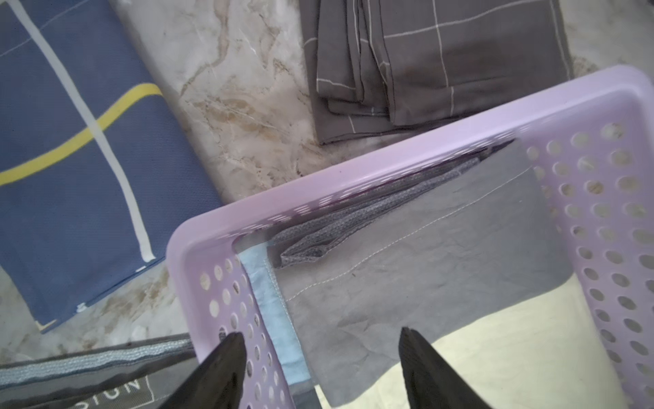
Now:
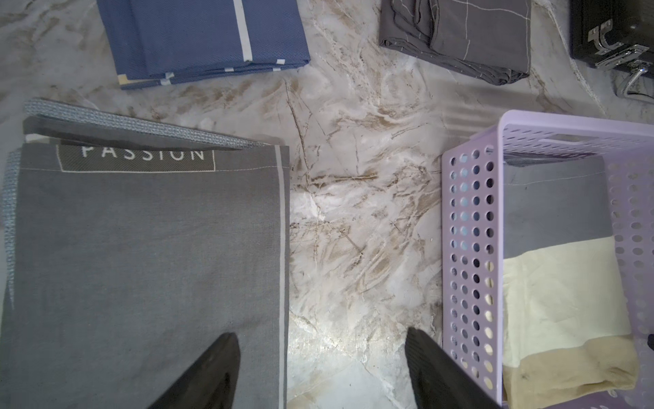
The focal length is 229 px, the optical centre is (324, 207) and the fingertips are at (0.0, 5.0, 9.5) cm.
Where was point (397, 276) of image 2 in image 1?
out of view
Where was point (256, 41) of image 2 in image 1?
[154, 232]
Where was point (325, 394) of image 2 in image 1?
out of view
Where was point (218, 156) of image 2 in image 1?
[153, 381]
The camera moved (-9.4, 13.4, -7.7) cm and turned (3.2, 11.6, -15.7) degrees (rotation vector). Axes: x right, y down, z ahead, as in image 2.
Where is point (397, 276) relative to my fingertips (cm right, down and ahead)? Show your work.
Match in image 1: out of view, so can't triangulate
Depth by eye ≈ 26.6 cm
Right of the camera ≈ 8.6 cm
Down from the camera ≈ 7.5 cm
Offset = (right, down, depth) − fingertips = (8.6, 7.5, 26.6) − (0.0, 5.0, 9.5) = (8.6, 2.5, 17.1) cm
Between the fingers? no
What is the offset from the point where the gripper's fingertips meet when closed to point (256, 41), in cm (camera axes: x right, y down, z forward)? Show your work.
Match in image 1: (154, 232)
Lens distortion: small
With the camera's turn undone = (154, 232) rotated by (-3.2, -11.6, 15.7) degrees = (65, 187)
Parallax in x = 65 − 256 = -191 px
Pixels from centre = 65 − 324 = -259 px
Depth = (focal length × move right − pixels from centre × move ahead) / parallax = (229 × (-9.4) − (-259) × (-7.7)) / (-191) = (-2152.6 − 1994.3) / (-191) = -4146.9 / (-191) = 21.7 cm
Right of the camera ≈ -6.4 cm
Down from the camera ≈ -14.8 cm
Offset = (right, down, depth) − fingertips = (-6.4, -14.8, 21.7) − (0.0, 5.0, 9.5) = (-6.4, -19.8, 12.2) cm
Between the fingers? no
